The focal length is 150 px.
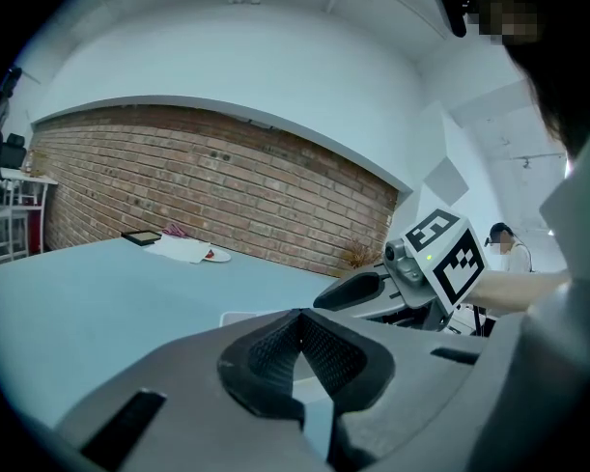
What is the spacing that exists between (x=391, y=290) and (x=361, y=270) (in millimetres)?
60

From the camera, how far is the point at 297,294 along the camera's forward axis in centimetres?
45.1

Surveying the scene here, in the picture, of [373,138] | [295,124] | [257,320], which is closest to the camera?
[257,320]

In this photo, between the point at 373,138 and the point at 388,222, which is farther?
the point at 388,222

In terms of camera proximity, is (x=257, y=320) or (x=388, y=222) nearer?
(x=257, y=320)

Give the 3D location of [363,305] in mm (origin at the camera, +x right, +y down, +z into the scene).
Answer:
(72, 73, 136)

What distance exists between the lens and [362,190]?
32.51 inches

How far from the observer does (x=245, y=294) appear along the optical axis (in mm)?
351

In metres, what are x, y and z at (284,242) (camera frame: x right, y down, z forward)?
(-0.056, 0.035, 0.764)

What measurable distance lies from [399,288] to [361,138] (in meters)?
0.81

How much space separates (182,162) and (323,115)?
76.8 cm

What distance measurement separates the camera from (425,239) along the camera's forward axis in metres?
0.12

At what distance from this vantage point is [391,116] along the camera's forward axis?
2.224 ft

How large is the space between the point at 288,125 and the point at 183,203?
65.1 centimetres

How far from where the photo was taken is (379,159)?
26.81 inches

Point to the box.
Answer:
(247, 319)

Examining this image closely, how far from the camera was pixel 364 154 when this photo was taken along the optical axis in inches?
26.01

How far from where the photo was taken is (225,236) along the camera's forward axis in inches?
27.64
